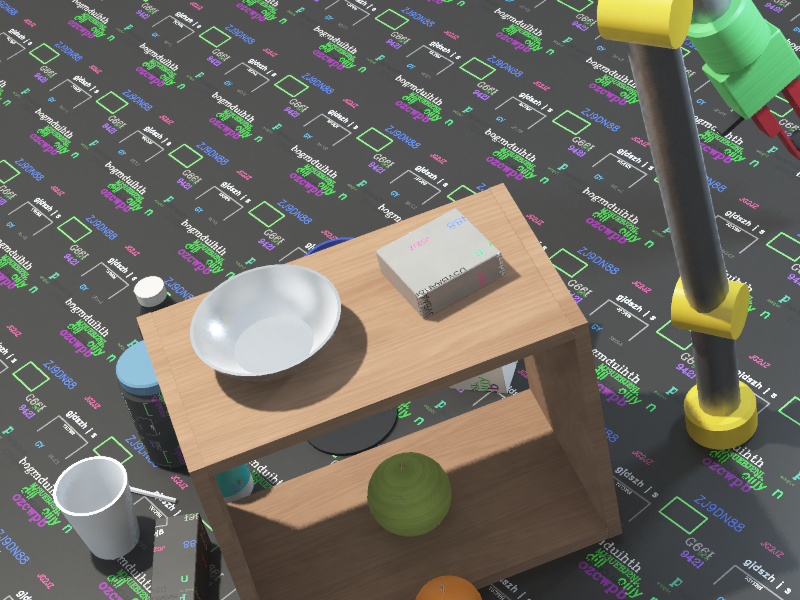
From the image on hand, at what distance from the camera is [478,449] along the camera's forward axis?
1.854 m

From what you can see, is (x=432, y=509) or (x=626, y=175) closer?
(x=432, y=509)

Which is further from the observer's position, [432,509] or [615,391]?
[615,391]

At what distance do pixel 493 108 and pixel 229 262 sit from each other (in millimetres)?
369

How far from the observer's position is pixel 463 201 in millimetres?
1706

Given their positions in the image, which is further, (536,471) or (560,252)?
(560,252)

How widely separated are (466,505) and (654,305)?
0.318 meters

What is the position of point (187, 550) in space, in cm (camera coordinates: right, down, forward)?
(-20.0, 23.5, 178.7)

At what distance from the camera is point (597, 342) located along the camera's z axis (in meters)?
1.944

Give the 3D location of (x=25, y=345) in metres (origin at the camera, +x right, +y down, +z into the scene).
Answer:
(-0.413, 0.050, 2.098)

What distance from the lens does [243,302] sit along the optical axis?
1639mm

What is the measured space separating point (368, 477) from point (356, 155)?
505 millimetres

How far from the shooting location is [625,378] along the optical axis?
1.902m

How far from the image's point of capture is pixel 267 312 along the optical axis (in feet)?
5.382

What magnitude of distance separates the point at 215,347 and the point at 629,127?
2.426 feet

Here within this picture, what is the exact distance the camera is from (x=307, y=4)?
8.067ft

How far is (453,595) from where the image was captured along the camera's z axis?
168.1 cm
